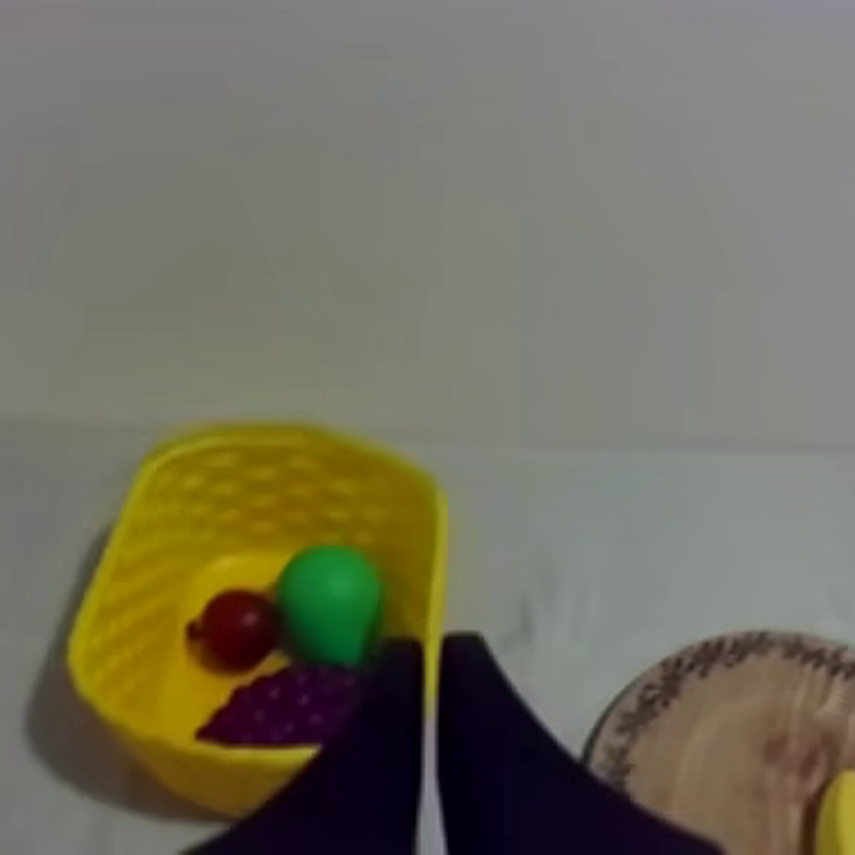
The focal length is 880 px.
The depth of the yellow basket seen at (255, 492) is 23.2 inches.
From the image, the width of the green fruit seen at (328, 583) is estimated at 2.6 inches.
The camera sees the banana seen at (844, 799) at a depth of 19.2 inches.
The direct distance between the banana seen at (844, 799) and the round wooden board seen at (769, 710) works out to 3.9 inches.
